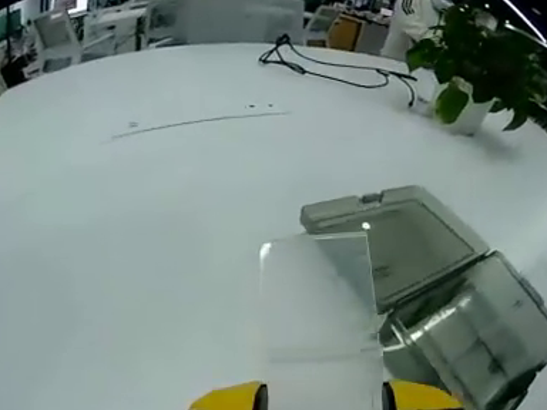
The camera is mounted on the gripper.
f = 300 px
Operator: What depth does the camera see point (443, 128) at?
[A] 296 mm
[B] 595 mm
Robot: B
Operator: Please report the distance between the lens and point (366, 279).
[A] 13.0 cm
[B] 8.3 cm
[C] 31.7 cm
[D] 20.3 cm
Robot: A
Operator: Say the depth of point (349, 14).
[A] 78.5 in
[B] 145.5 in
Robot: B
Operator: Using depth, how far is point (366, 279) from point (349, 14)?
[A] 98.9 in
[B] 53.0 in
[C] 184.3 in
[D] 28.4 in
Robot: C
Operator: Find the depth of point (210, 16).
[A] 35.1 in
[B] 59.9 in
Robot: A
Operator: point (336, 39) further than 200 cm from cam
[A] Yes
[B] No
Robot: A
